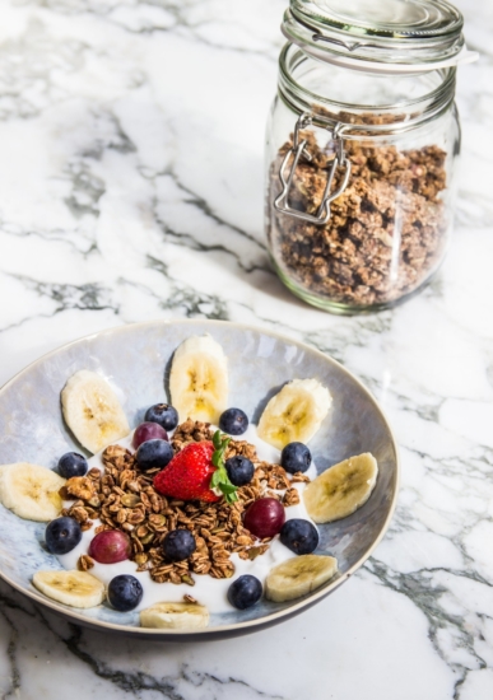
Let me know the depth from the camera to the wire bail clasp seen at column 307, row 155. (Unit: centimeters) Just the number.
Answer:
68.8
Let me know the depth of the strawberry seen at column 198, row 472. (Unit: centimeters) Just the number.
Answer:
60.5
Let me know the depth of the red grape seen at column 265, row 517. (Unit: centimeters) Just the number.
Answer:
60.5
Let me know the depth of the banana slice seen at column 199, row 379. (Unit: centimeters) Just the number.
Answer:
67.7
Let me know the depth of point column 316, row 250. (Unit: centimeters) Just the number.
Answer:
71.1
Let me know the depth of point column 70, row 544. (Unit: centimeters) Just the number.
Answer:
59.7
